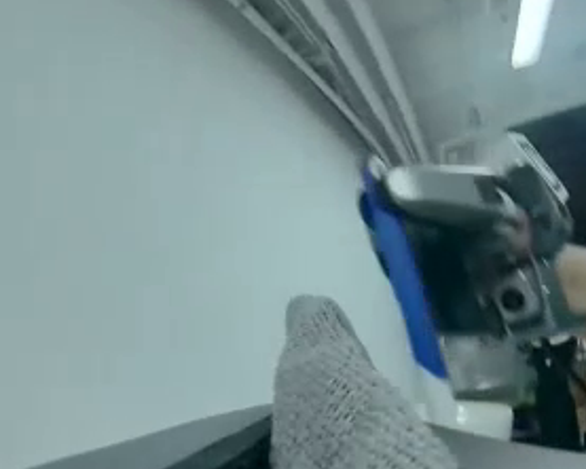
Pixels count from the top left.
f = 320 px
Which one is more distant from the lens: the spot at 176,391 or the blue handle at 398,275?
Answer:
spot at 176,391
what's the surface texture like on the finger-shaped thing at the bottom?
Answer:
it has a bumpy, knitted-looking texture.
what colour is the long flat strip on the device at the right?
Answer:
bright blue
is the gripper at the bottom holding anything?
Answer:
nothing that i can see
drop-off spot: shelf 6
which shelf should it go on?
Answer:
shelf 6
